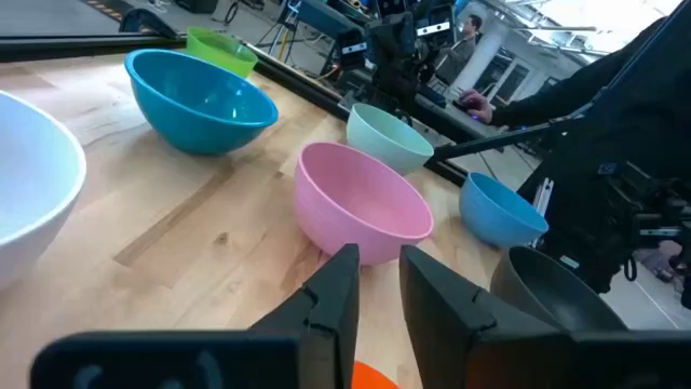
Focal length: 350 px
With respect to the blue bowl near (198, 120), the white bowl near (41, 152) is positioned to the left in the frame.
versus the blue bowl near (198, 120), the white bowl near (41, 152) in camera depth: closer
